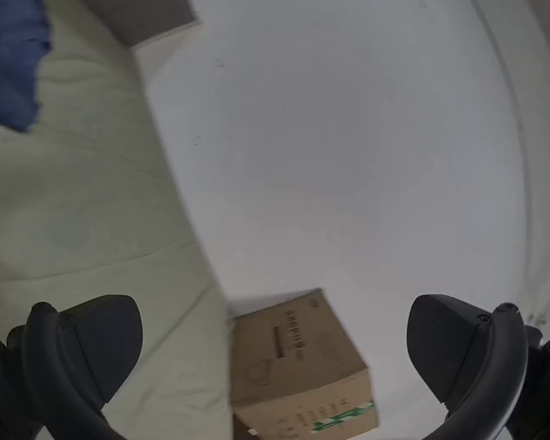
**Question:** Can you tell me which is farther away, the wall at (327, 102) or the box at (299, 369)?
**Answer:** the wall

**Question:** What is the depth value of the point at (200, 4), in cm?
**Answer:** 85.7 centimetres

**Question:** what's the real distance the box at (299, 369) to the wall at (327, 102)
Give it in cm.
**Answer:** 117.0 centimetres

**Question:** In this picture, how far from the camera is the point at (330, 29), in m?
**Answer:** 0.970 metres

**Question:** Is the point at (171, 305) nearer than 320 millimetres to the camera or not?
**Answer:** no

